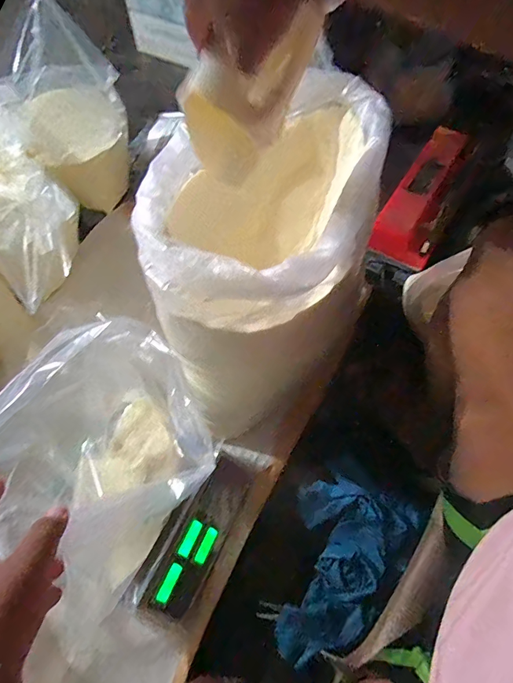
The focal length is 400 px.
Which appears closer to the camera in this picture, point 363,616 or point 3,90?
point 363,616

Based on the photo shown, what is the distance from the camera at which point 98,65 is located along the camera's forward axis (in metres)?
0.905

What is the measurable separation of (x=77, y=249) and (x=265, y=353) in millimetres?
599

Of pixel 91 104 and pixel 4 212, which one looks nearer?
pixel 4 212

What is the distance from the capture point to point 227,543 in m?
0.684

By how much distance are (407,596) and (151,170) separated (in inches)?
25.30

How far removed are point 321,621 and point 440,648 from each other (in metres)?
0.401

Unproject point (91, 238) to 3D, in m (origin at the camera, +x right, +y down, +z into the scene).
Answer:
(-0.433, -0.271, 1.041)

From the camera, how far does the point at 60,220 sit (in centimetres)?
83.9

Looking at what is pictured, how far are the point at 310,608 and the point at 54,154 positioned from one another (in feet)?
3.626

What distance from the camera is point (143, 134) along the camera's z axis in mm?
1213

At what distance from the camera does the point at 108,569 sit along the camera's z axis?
55.9cm

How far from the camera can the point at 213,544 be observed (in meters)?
0.669

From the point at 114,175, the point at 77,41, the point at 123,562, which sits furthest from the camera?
the point at 114,175

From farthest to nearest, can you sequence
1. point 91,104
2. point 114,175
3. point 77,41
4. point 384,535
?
1. point 114,175
2. point 91,104
3. point 77,41
4. point 384,535

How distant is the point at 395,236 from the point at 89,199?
2.547ft

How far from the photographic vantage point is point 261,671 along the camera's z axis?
0.596 m

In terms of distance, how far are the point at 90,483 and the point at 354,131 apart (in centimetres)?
64.3

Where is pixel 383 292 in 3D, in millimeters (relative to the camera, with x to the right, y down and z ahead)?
(300, -117, 946)

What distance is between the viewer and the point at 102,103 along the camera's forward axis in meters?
0.981

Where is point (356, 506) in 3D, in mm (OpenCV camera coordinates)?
(176, 289, 689)

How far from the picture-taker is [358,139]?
557 mm

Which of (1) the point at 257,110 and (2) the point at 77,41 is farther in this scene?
(2) the point at 77,41
